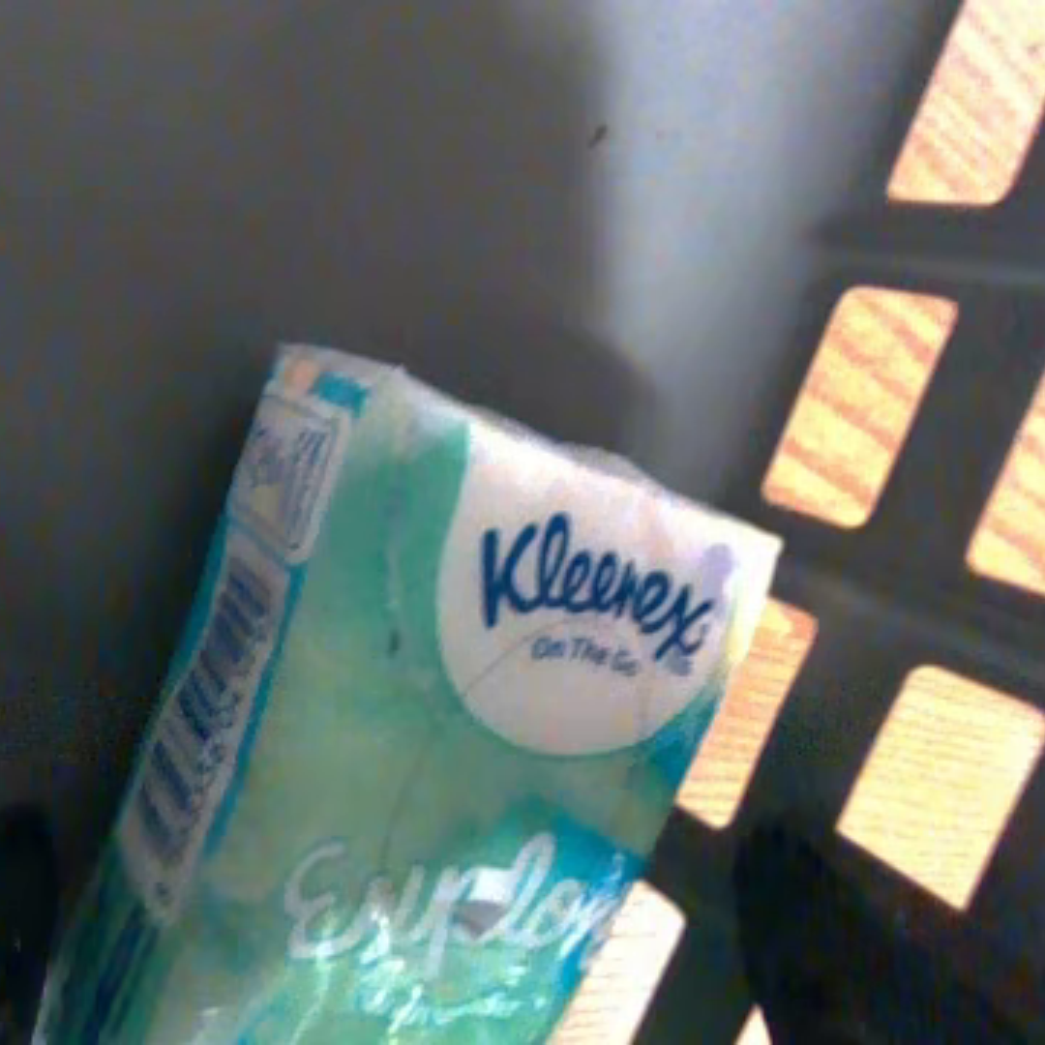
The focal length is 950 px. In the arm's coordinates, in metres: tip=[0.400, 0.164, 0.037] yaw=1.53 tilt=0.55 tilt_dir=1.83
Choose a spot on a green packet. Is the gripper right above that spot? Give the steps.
Green packet: pixel (465, 642)
Going straight down, the gripper lands at: (374, 857)
Offset right in the picture ≈ 0.002 m
Offset up in the picture ≈ 0.027 m
Picture right, in the arm's axes = (cos(yaw), sin(yaw)) = (cos(1.53), sin(1.53)) = (0.041, 0.999)
Picture up, in the arm's axes = (-sin(yaw), cos(yaw)) = (-0.999, 0.041)
Move = offset right × picture right + offset up × picture up = 0.002 × (0.041, 0.999) + 0.027 × (-0.999, 0.041) = (-0.027, 0.003) m
Goal = tip + move = (0.400, 0.164) + (-0.027, 0.003) = (0.373, 0.167) m
Distance to move = √((-0.027)² + 0.003²) = 0.027 m
Lined up (within 0.02 m)? 0.027 ≥ 0.02, so no
